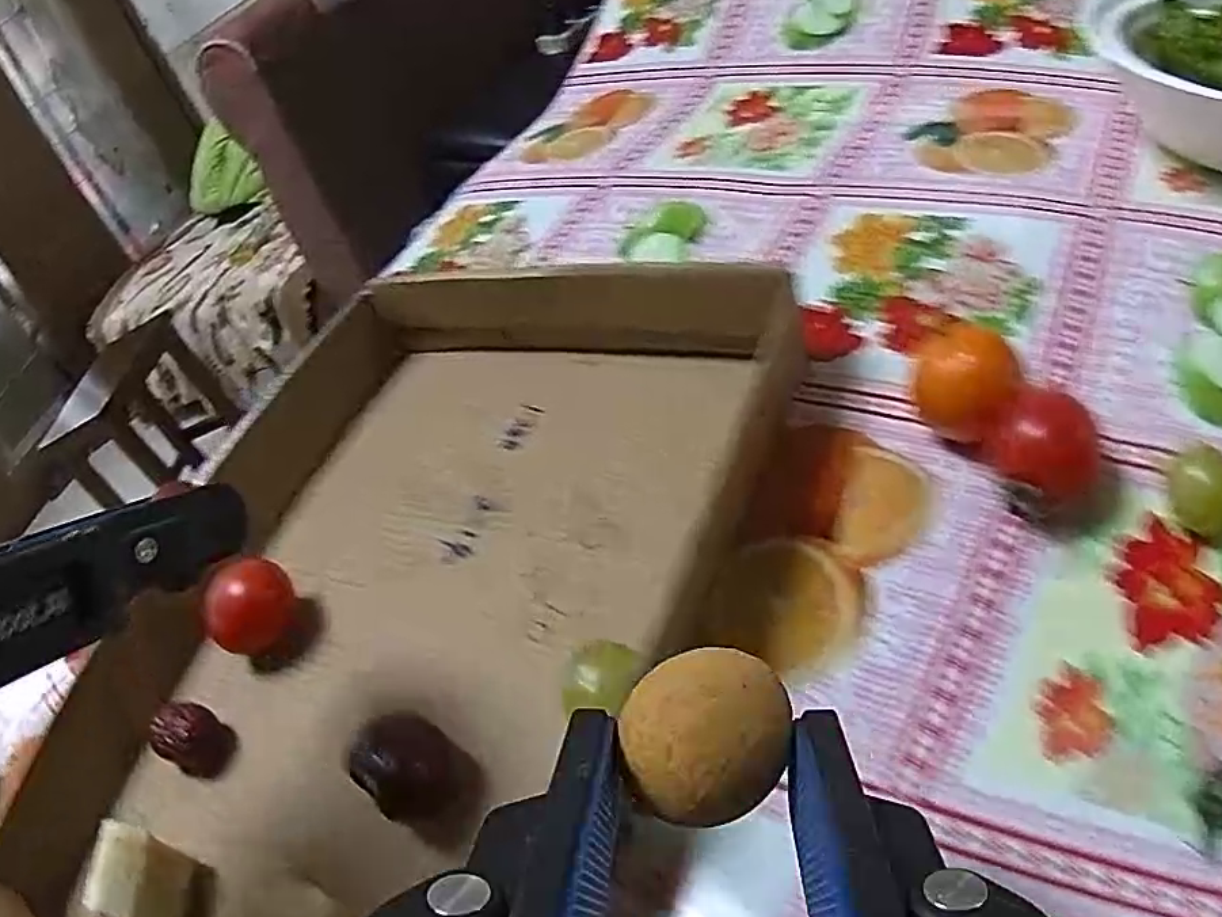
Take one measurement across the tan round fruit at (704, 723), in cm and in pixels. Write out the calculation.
True span ≈ 2.5 cm
Endpoints: (686, 651), (729, 821)
Apparent span = √((729 - 686)² + (821 - 651)²) = 175 px
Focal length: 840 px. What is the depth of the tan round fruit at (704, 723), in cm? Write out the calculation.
Depth = focal length · true span / apparent span = 840 · 2.5 / 175 = 12.0 cm
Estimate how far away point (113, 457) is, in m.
2.095
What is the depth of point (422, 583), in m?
0.262
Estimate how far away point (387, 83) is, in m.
1.225
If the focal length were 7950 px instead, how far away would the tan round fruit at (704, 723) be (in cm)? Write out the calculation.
Depth = focal length · true span / apparent span = 7950 · 2.5 / 175 = 113.6 cm
